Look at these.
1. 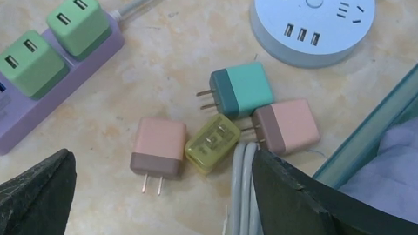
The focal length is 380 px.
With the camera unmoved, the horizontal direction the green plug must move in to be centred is right.
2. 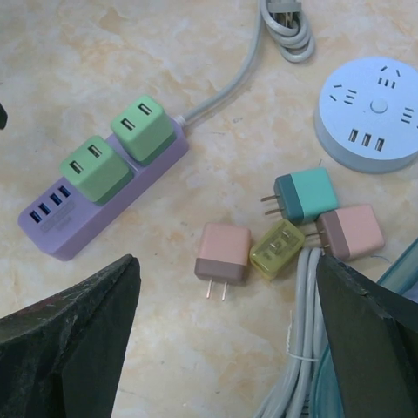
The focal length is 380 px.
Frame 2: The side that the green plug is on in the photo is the left.
